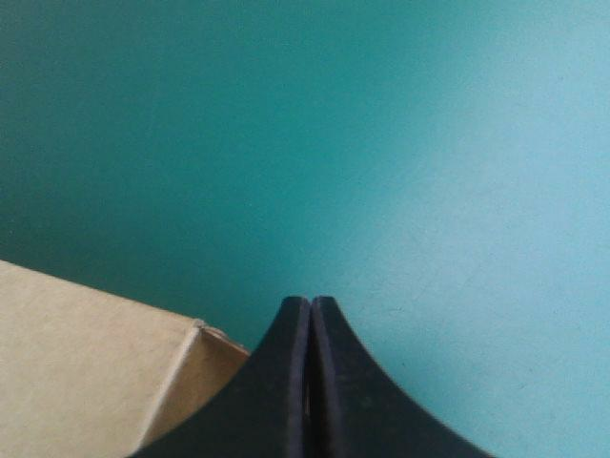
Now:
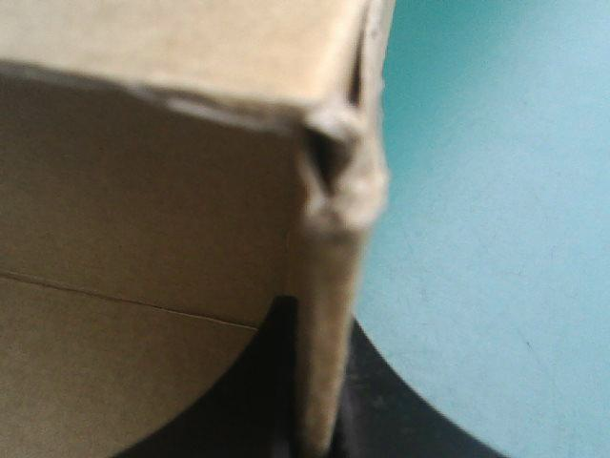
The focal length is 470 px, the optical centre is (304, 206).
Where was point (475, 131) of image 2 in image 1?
[370, 197]
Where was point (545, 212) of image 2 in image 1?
[422, 261]
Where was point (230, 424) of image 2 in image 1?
on the gripper
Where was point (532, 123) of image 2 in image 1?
[415, 184]
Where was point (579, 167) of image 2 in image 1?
[450, 219]
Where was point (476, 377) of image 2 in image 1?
hidden
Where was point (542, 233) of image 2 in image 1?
[419, 279]
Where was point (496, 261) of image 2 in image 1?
[383, 307]
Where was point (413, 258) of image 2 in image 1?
hidden
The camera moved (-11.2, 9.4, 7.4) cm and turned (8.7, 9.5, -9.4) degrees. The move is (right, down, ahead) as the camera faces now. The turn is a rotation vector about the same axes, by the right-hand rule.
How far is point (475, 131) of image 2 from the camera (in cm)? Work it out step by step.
Match in image 1: (370, 197)
Lens distortion: small
Without the rotation = (370, 197) rotated by (-8.7, -9.5, 9.4) degrees = (287, 273)
Shift in x = 287 - 475 = -188 px
Pixels from centre = 287 - 304 = -17 px
Depth = (focal length * move right - pixels from centre * move ahead) / shift = (470 * (-11.2) - (-17) * 7.4) / (-188) = (-5264 - (-125.8)) / (-188) = -5138.2 / (-188) = 27.3 cm
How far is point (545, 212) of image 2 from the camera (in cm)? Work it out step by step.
Match in image 1: (422, 261)
Lens distortion: small
Without the rotation = (422, 261) rotated by (-8.7, -9.5, 9.4) degrees = (328, 345)
Shift in x = 328 - 545 = -217 px
Pixels from centre = 328 - 304 = 24 px
Depth = (focal length * move right - pixels from centre * move ahead) / shift = (470 * (-11.2) - 24 * 7.4) / (-217) = (-5264 - 177.6) / (-217) = -5441.6 / (-217) = 25.1 cm
